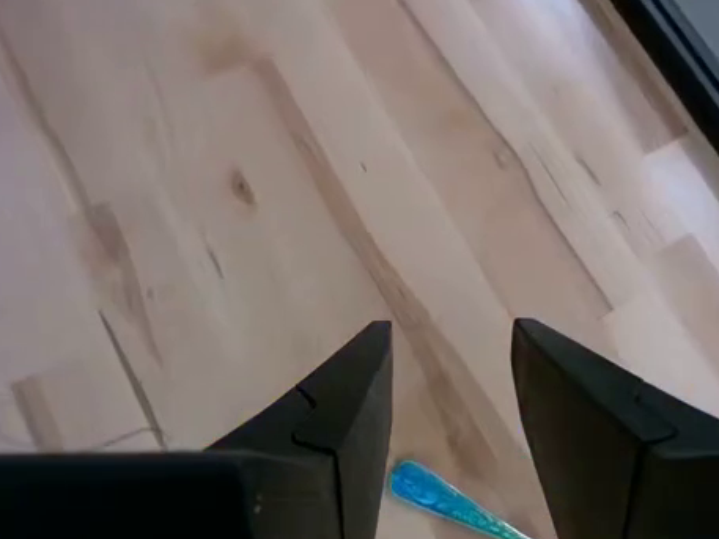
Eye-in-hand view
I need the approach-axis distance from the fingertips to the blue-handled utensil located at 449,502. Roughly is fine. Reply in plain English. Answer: Something like 10 centimeters.
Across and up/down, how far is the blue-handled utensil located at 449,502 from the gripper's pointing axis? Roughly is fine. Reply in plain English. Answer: Shift 1 centimeter right and 15 centimeters down.
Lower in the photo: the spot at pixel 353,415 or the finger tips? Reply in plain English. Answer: In the photo, the spot at pixel 353,415 appears lower than the finger tips.
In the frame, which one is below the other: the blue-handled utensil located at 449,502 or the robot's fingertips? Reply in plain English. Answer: In the frame, the blue-handled utensil located at 449,502 is below the robot's fingertips.
